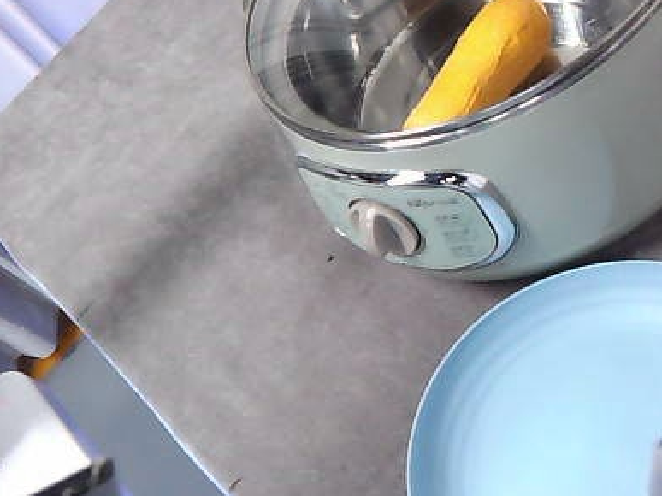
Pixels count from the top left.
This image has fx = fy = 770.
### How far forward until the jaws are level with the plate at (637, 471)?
7.7in.

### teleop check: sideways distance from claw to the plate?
Right: 4.5in.

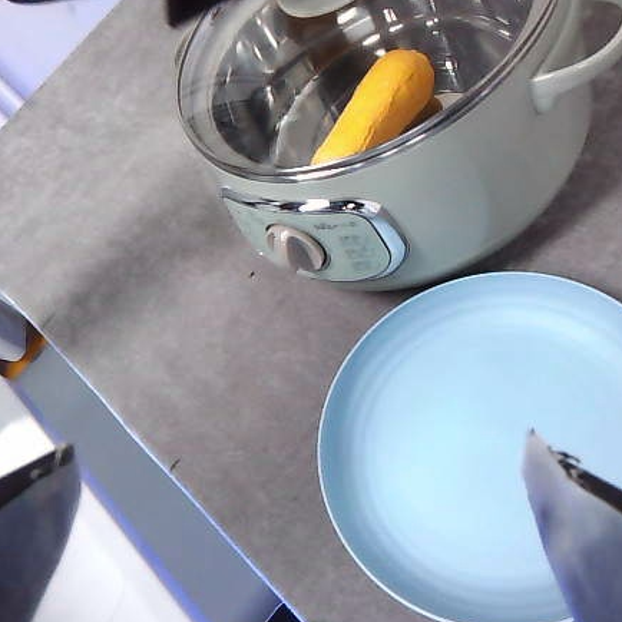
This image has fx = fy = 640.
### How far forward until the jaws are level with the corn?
12.9in.

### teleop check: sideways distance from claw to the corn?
Right: 1.8in.

